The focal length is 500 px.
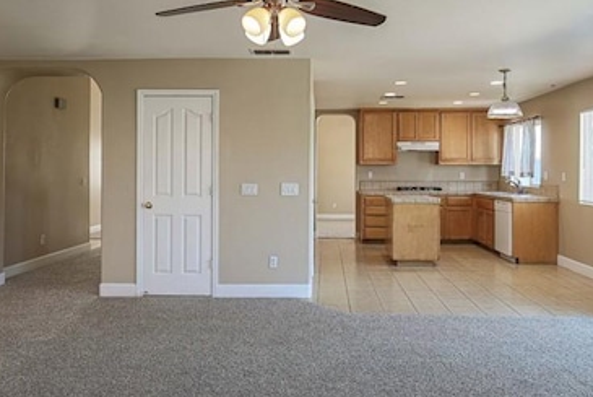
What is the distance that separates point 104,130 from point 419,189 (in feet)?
19.7

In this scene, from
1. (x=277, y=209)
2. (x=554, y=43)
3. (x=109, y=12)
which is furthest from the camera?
(x=277, y=209)

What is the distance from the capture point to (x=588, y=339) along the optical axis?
394cm

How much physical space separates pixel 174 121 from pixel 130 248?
4.59 feet

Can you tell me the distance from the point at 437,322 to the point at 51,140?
5.54 meters

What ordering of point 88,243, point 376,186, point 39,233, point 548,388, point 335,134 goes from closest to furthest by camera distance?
point 548,388
point 39,233
point 88,243
point 376,186
point 335,134

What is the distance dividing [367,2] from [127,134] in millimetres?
3057

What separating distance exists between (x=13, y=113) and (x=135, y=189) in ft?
7.19

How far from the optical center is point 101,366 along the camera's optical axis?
3453 millimetres

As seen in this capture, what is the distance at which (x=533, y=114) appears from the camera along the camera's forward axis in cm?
777

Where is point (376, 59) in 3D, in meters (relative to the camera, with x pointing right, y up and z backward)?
(0.84, 1.46, -5.17)

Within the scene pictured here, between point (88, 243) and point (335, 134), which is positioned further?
point (335, 134)

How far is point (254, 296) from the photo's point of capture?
5274 millimetres

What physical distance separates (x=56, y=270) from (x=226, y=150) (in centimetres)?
300

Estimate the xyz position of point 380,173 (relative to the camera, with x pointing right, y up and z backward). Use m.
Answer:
(1.61, 0.50, -9.52)

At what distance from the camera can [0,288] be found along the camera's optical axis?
18.6ft

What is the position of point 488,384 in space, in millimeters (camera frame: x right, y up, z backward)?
(1177, -1130, -3136)

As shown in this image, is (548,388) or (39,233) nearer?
(548,388)

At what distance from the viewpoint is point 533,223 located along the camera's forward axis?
23.1 feet

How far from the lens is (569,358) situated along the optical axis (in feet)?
11.6

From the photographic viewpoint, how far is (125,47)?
477cm

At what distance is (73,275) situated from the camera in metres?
6.28

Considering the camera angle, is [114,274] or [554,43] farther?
[114,274]
